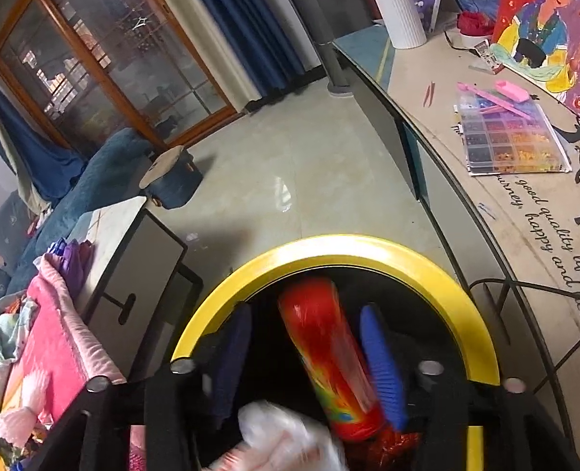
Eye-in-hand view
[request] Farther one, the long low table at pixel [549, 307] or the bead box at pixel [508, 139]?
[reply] The bead box
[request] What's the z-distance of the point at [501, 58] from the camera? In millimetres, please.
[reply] 389mm
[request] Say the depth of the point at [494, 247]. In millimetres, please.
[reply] 255mm
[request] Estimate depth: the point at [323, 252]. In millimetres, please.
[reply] 246mm
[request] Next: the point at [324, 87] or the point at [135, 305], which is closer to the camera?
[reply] The point at [135, 305]
